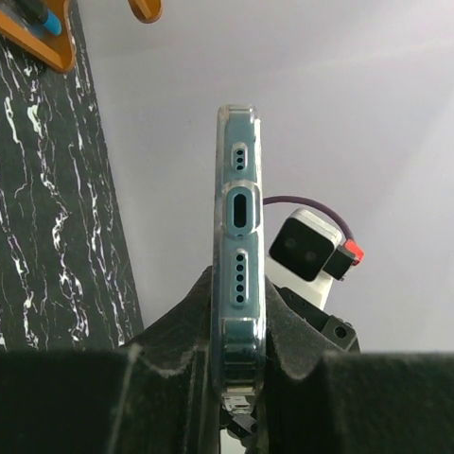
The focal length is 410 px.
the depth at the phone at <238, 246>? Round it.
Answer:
10cm
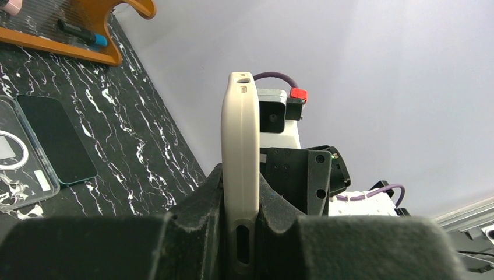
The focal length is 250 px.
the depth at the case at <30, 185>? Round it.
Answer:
31cm
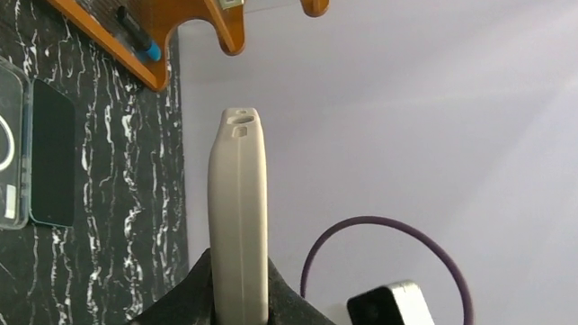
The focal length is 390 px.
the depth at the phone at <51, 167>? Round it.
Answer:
40cm
